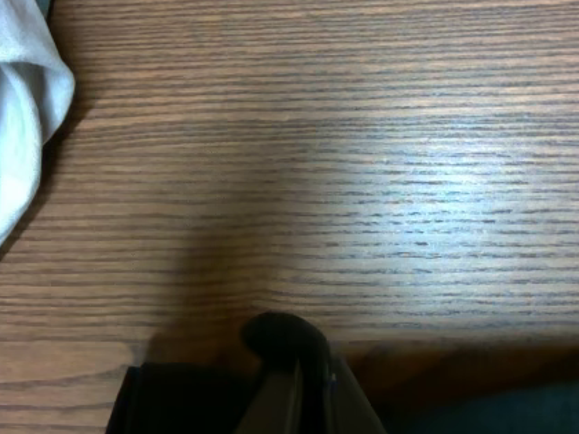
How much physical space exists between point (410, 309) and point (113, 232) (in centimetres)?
12.3

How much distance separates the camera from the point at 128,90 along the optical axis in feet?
0.610

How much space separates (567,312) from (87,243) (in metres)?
0.194

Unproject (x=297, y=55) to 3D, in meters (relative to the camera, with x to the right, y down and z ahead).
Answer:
(0.003, -0.065, 0.179)

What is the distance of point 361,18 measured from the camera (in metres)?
0.176

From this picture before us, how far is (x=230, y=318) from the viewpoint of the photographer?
0.182m

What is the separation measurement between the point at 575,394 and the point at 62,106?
0.219 metres

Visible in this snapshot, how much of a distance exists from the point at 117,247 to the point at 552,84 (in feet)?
0.607

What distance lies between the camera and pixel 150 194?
18.5 centimetres

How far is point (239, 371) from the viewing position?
0.181 m

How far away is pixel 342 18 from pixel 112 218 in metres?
0.123

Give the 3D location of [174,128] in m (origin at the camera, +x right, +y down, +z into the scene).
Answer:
(-0.046, -0.036, 0.184)

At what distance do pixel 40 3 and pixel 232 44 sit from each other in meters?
0.076

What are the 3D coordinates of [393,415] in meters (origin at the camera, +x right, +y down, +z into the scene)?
(0.041, 0.078, 0.175)

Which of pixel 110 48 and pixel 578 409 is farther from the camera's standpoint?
pixel 110 48

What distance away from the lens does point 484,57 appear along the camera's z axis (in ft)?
0.561

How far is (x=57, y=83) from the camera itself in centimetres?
15.7

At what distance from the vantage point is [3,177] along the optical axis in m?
0.167

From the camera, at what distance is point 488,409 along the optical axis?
16.8cm
